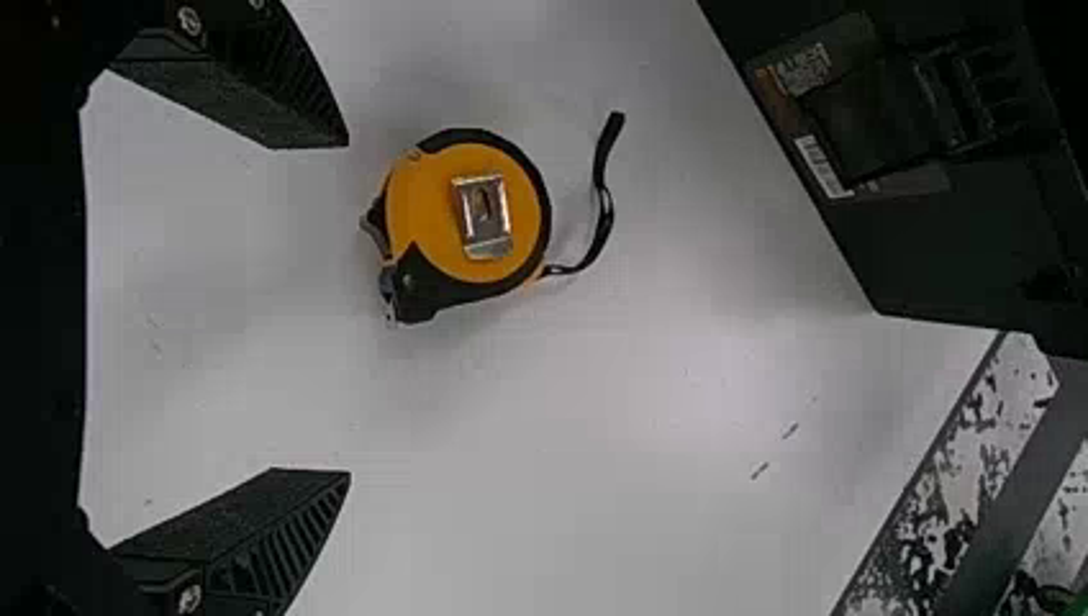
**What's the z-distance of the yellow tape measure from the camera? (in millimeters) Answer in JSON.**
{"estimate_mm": 229}

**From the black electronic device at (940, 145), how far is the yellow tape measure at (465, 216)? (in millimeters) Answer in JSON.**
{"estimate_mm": 230}

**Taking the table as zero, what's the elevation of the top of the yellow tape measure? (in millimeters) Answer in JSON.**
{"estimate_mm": 44}

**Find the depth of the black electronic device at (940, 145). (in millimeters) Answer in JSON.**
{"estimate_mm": 267}

